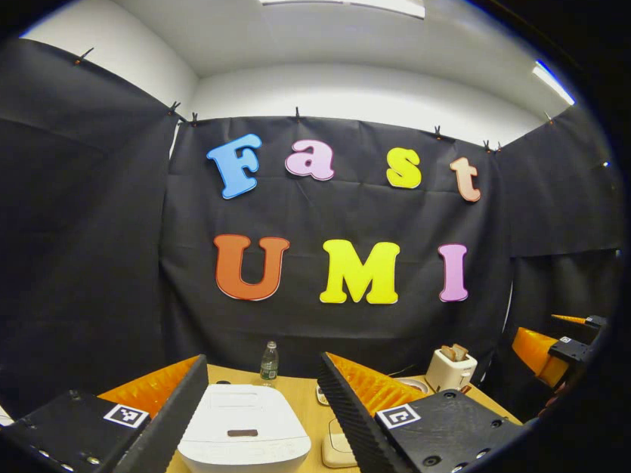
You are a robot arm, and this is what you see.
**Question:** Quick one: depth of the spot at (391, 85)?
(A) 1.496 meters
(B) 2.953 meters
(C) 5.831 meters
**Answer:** A

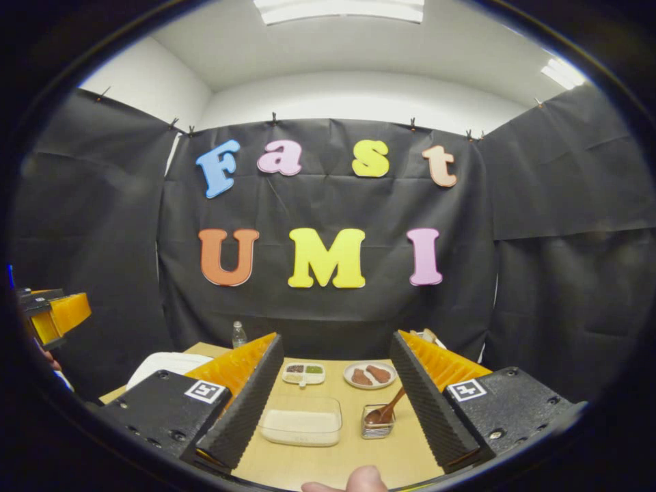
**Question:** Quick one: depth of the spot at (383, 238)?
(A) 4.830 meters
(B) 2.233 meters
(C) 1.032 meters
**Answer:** C

